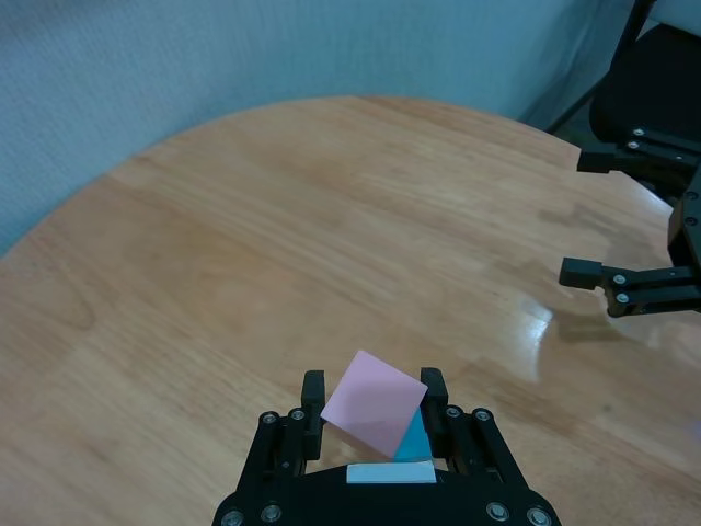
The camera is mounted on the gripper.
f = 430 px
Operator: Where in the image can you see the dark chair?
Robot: 646,77
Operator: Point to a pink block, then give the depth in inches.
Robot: 375,402, 6 inches
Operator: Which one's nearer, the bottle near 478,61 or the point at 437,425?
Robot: I can't find the bottle in this picture.
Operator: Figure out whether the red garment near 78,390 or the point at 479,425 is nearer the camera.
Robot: I can't find the red garment in this picture.
